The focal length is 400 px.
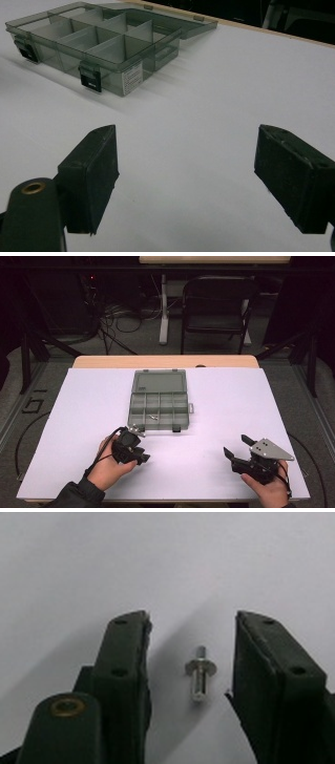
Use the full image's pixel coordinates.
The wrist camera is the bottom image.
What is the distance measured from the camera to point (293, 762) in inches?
3.13

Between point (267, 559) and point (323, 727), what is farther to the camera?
point (267, 559)

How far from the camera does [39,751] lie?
0.198 ft

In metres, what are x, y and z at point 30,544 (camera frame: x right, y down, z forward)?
(-0.041, -0.028, 0.121)

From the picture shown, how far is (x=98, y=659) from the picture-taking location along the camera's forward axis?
8.0cm

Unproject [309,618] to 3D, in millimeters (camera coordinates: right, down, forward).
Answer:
(47, -6, 132)

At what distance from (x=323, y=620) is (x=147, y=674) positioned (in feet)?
0.200

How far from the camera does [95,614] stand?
120 millimetres

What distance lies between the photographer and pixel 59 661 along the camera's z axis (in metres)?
0.116

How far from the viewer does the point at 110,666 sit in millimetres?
77

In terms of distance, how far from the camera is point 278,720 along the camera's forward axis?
7.7 cm

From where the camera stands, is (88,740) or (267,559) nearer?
(88,740)

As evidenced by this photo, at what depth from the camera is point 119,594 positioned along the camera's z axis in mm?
123

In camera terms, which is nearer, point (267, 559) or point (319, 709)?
point (319, 709)

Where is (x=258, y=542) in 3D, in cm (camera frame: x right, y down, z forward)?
(3.0, -3.1, 13.3)

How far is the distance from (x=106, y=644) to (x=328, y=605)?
3.27 inches

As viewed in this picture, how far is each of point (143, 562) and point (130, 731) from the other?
0.065 metres

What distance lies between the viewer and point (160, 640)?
12.2 centimetres

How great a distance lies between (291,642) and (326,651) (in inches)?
2.01
